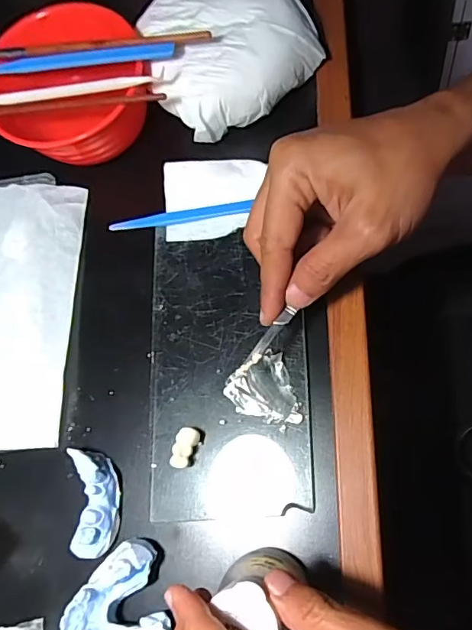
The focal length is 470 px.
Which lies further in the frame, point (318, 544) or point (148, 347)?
point (148, 347)

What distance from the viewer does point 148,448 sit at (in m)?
0.307

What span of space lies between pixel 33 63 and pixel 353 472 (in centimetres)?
33.9

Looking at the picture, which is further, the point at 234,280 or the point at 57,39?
the point at 57,39

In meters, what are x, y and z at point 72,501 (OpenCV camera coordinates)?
(-0.097, 0.119, 0.308)

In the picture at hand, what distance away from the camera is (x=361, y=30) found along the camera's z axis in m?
1.008

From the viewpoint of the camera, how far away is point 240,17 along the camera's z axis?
347mm

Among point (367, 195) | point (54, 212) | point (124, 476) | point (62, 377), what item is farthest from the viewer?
point (54, 212)

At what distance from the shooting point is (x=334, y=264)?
24.9 centimetres

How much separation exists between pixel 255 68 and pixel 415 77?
88.7 cm

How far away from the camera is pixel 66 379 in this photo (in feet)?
1.111

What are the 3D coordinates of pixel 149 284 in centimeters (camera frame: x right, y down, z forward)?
(-5.4, -1.7, 34.9)

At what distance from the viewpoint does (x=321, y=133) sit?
0.807 ft

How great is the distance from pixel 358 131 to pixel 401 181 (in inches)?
1.35

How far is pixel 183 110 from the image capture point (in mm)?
348

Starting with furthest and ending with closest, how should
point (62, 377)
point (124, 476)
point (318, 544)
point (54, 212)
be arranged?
point (54, 212) > point (62, 377) > point (124, 476) > point (318, 544)

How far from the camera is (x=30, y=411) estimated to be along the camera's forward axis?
1.087ft

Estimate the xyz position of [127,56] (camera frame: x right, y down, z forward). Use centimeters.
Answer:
(-6.3, -16.3, 34.5)

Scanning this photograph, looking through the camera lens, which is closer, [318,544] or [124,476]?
[318,544]

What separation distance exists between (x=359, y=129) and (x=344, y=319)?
4.37 inches

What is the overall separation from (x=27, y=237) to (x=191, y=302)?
129mm

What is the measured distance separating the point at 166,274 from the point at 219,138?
0.362 feet

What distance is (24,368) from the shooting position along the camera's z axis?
344mm
